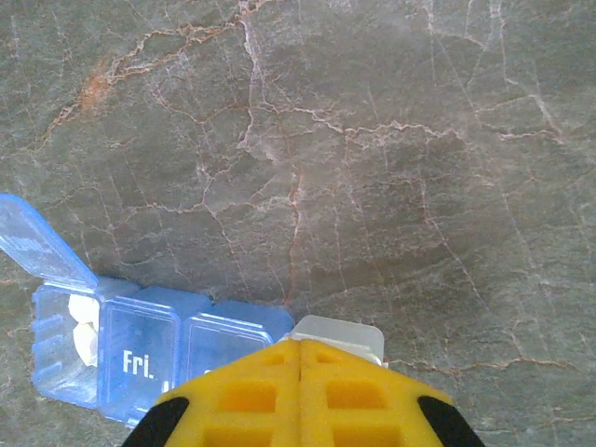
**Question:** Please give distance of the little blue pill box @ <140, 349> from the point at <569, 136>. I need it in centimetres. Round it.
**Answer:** 14cm.

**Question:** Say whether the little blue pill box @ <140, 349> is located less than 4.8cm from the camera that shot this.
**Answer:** No.

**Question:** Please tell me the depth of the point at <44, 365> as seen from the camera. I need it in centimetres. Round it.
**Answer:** 12cm.

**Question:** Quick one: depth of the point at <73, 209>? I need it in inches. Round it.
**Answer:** 5in.

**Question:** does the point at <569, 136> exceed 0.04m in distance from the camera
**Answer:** Yes.

